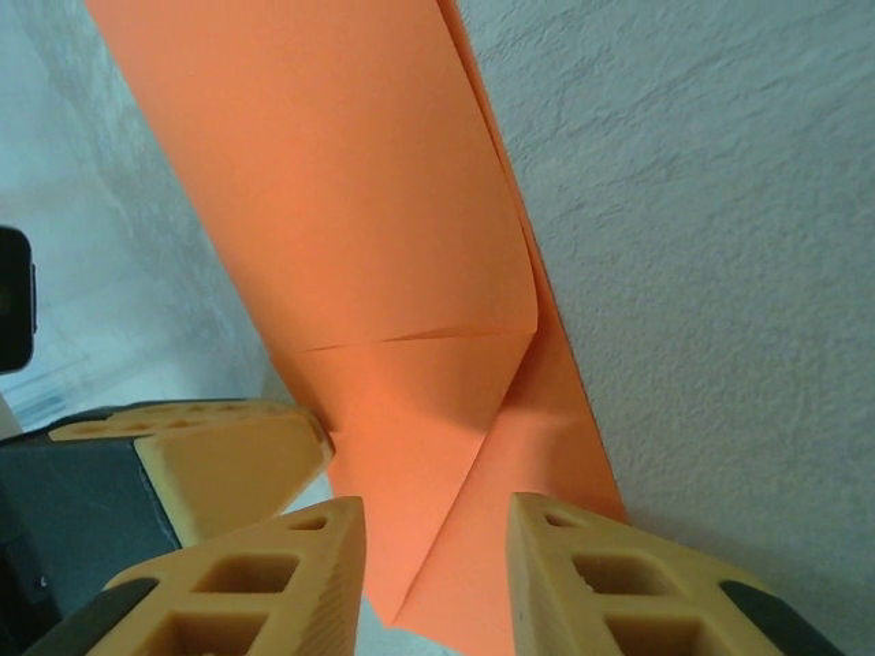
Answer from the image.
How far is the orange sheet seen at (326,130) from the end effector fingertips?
approx 72 millimetres
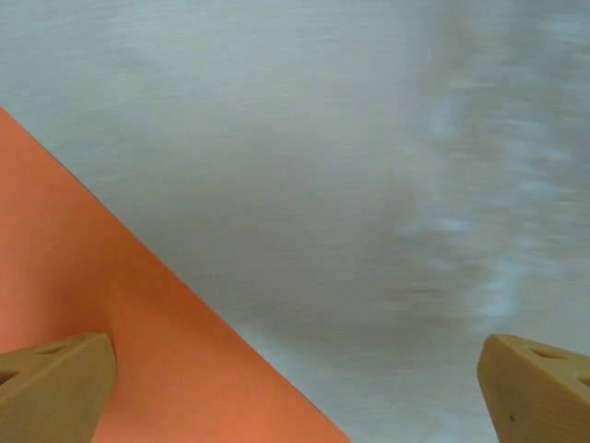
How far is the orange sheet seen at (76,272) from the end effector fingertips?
approx 58 millimetres
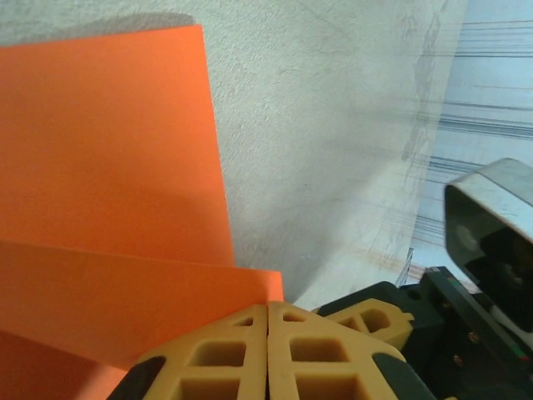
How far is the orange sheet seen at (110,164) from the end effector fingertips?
approx 59 millimetres
